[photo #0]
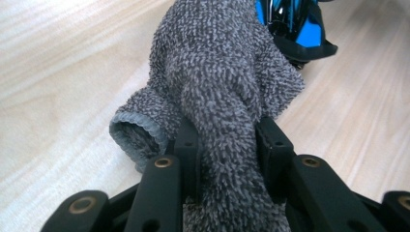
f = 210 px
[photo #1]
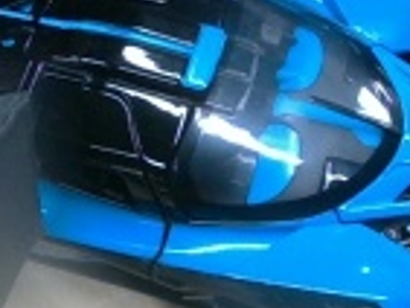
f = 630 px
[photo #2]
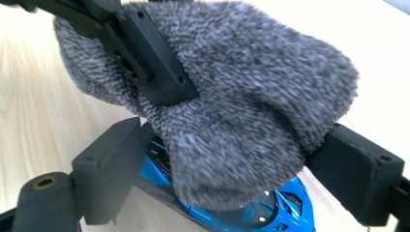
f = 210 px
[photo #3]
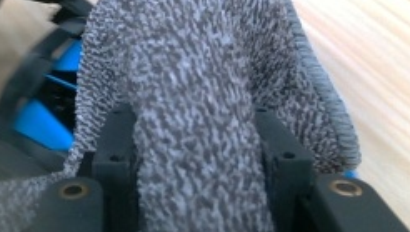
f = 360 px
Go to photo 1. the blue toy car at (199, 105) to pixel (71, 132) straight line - 20 mm.
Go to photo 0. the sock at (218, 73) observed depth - 78 mm.
